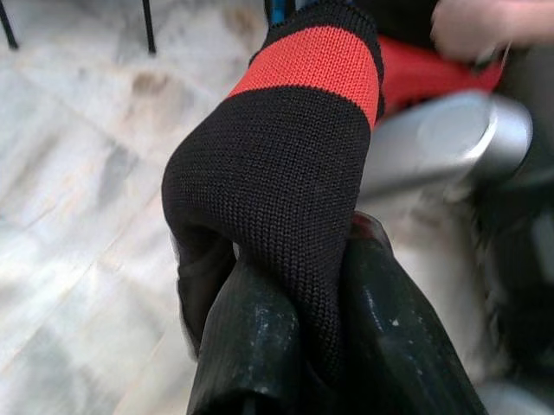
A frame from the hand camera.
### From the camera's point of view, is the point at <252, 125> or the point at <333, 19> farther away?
point at <333, 19>

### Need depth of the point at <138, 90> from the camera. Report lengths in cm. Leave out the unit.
100.8

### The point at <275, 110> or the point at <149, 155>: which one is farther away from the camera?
point at <149, 155>

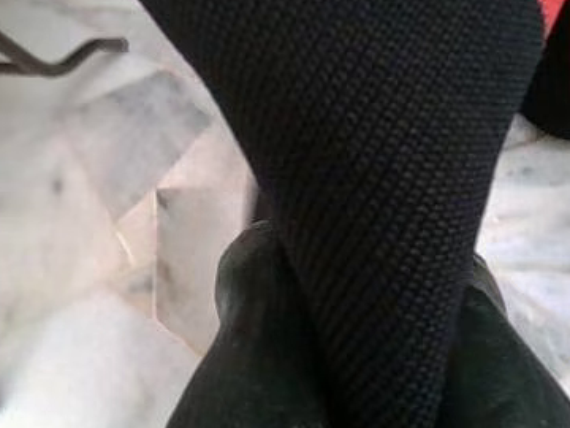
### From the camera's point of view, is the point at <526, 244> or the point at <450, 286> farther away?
point at <526, 244>

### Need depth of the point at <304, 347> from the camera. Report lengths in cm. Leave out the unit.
6.2

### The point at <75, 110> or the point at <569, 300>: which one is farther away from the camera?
point at <75, 110>

